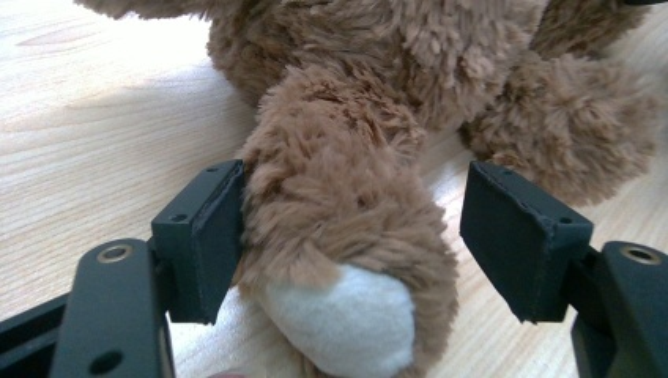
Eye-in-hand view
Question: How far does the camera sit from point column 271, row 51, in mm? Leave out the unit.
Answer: 128

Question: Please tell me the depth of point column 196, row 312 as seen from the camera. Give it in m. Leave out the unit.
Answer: 0.074

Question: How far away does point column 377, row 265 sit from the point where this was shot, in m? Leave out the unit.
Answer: 0.086

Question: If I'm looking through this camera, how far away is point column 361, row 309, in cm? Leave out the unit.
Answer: 8.4

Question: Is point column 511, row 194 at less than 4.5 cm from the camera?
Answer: No.

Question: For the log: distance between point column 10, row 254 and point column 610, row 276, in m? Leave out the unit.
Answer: 0.185

